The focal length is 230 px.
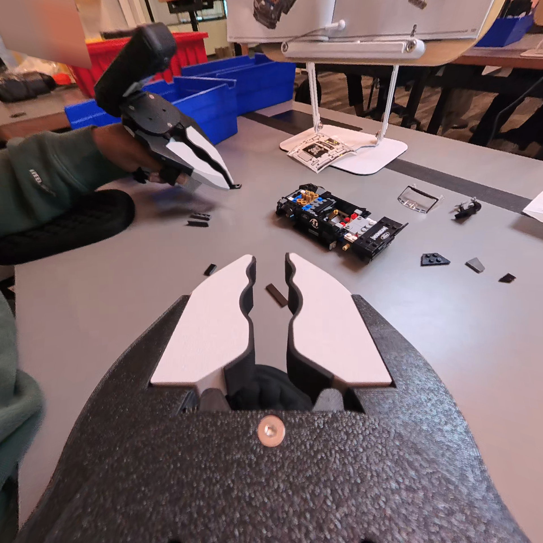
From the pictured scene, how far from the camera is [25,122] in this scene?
0.55 meters

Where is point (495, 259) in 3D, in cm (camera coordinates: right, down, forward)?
(25.3, -1.3, 25.7)

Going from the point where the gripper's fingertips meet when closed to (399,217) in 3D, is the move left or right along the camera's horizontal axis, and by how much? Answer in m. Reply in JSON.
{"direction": "right", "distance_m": 0.179}

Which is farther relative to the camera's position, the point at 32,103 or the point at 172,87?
the point at 32,103

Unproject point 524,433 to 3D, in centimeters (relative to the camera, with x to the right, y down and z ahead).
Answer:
(17.3, 11.1, 15.6)

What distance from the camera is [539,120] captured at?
4.827ft

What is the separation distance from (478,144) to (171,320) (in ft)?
7.84

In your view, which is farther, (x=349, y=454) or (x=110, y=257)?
(x=110, y=257)

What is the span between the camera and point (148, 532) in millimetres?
37

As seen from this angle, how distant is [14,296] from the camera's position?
0.941 feet

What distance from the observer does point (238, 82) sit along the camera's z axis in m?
0.61

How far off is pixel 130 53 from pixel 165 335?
29.8 cm

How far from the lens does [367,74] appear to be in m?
1.61

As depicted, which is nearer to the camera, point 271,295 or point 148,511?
point 148,511

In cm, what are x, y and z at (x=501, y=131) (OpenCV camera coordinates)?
(192.4, -117.0, 190.6)

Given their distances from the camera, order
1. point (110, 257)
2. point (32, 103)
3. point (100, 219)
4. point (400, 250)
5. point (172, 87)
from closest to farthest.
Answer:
point (400, 250) < point (110, 257) < point (100, 219) < point (172, 87) < point (32, 103)

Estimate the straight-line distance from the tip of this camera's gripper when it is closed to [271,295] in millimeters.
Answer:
107

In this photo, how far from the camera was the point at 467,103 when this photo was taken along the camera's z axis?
5.942 ft

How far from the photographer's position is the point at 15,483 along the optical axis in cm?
15.9

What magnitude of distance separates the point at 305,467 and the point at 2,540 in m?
0.23

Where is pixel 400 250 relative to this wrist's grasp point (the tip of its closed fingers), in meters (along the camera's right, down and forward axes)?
(0.157, -0.018, 0.133)

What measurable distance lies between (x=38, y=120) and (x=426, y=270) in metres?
0.89

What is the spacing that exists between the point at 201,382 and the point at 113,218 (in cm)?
35.7

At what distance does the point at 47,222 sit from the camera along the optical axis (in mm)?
337

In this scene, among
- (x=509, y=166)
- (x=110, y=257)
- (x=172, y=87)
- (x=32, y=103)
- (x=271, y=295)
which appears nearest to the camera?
(x=271, y=295)

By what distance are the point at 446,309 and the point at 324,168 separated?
308 millimetres

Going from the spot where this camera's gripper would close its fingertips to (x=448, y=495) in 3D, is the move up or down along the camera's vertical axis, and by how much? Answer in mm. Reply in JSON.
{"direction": "down", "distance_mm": 48}
